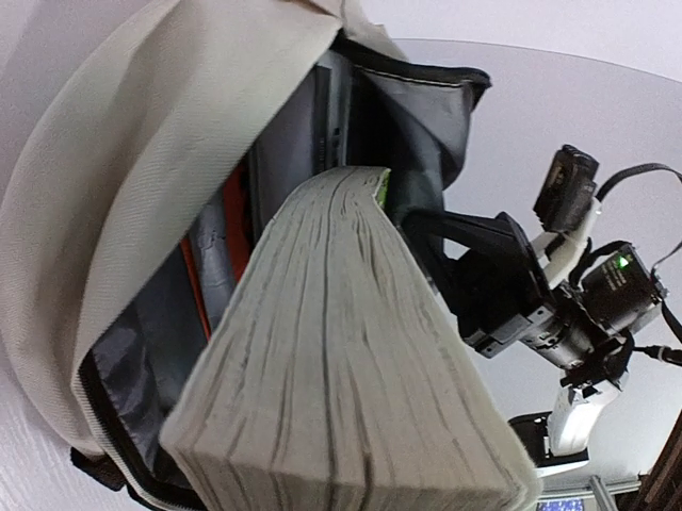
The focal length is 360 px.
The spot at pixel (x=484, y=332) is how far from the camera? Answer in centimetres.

The spot at pixel (x=484, y=332) sits about 22.3cm away.

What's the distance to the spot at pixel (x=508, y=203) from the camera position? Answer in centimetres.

The camera is 64.1cm from the spot at pixel (x=508, y=203).

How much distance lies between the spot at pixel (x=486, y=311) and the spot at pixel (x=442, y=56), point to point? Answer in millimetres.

Just about 584mm.

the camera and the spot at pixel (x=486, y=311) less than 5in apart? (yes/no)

no

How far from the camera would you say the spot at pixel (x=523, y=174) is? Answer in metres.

The depth is 0.625m.

